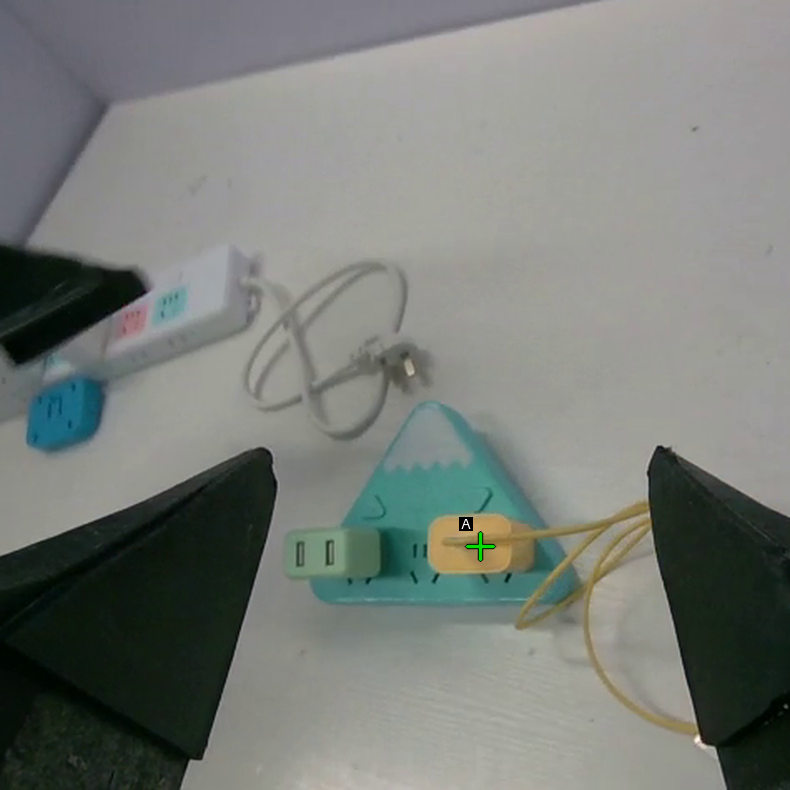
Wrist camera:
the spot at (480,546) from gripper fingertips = 16.9 cm
